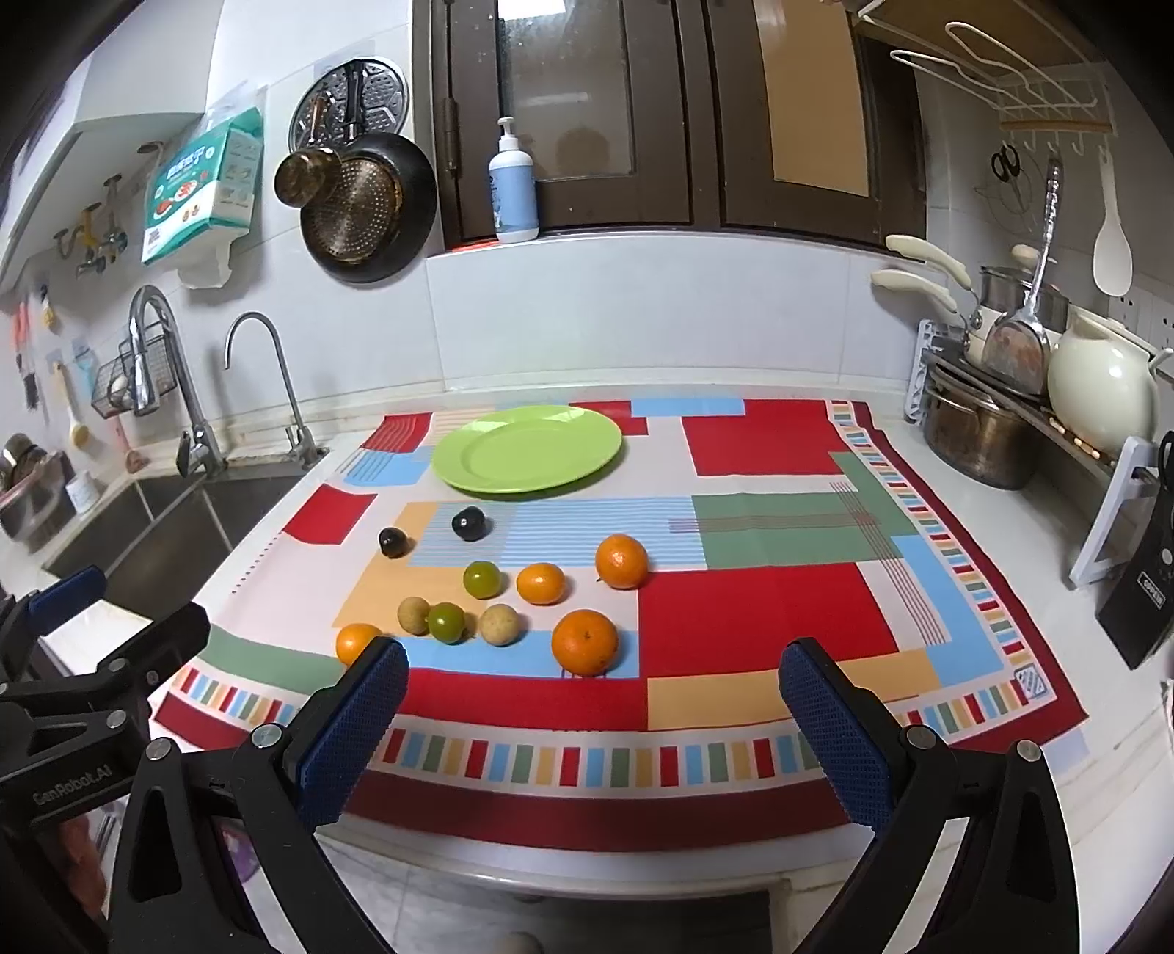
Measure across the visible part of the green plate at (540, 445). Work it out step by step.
True span ≈ 21.8 cm
Edge pixels: (432, 464), (620, 433)
Span in the image = sqrt((620 - 432)^2 + (464 - 433)^2) = 191 px
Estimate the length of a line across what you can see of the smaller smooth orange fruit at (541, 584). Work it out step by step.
True span ≈ 3.5 cm
Edge pixels: (516, 584), (565, 584)
Span in the image = 565 - 516 = 49 px
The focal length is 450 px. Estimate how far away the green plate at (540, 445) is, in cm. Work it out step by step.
Distance from the camera = focal length * true span / span in the image = 450 * 21.8 / 191 = 51.4 cm
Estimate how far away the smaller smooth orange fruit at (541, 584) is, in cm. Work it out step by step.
Distance from the camera = focal length * true span / span in the image = 450 * 3.5 / 49 = 32.1 cm
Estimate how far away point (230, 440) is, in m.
0.677
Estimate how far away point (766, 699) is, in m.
0.241
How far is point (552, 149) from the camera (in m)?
0.501
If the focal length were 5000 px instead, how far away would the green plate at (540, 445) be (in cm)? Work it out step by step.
Distance from the camera = focal length * true span / span in the image = 5000 * 21.8 / 191 = 570.7 cm
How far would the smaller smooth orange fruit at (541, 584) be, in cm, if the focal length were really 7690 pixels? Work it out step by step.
Distance from the camera = focal length * true span / span in the image = 7690 * 3.5 / 49 = 549.3 cm
